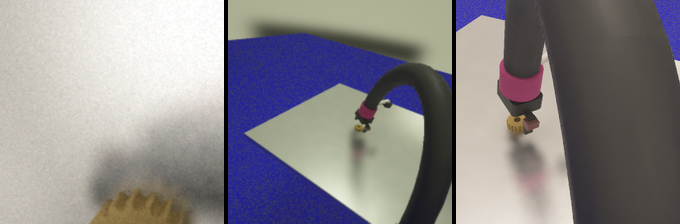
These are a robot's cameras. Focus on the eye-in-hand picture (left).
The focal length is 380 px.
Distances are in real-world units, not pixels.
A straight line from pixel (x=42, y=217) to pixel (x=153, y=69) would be 8 centimetres long.
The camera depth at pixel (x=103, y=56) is 15 centimetres.
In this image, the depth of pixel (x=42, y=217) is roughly 17 centimetres.
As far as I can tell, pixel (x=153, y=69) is 14 centimetres from the camera.
